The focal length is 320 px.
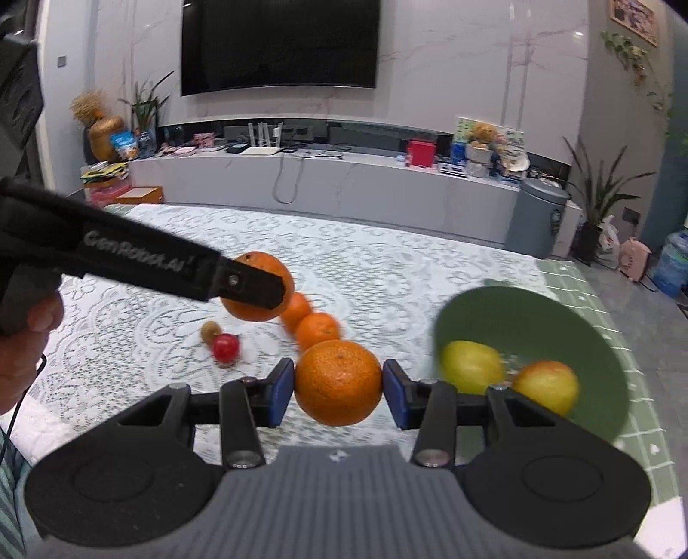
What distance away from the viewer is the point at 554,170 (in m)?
1.50

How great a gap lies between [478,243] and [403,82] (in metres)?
0.96

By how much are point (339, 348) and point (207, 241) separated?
17.87 inches

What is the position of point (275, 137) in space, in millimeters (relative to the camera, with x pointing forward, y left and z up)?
(1720, 374, 895)

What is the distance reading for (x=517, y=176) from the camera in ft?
4.87

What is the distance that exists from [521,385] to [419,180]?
4.662 ft

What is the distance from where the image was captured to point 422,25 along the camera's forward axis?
1232 mm

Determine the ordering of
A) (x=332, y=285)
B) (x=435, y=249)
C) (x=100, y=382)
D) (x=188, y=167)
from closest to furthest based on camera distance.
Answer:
(x=100, y=382) → (x=332, y=285) → (x=435, y=249) → (x=188, y=167)

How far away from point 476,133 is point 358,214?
0.80 metres

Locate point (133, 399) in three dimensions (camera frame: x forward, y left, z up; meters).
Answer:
(0.255, 0.201, -0.107)

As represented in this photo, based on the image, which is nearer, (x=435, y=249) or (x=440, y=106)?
(x=435, y=249)

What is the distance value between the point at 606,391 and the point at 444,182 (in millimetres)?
1434

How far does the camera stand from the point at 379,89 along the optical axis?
1.51m

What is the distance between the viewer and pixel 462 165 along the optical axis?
1603 mm

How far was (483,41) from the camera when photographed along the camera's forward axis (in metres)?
1.21

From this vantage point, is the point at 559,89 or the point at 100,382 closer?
the point at 100,382

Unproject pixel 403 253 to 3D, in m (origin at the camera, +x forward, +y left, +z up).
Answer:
(0.522, -0.105, 0.061)

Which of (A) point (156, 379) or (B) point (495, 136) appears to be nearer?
(A) point (156, 379)

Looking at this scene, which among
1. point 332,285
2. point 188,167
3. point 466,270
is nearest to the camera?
point 332,285

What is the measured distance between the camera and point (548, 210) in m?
1.17

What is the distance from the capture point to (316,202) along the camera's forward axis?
5.512ft

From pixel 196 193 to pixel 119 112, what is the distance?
1157mm

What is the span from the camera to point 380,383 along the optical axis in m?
0.15
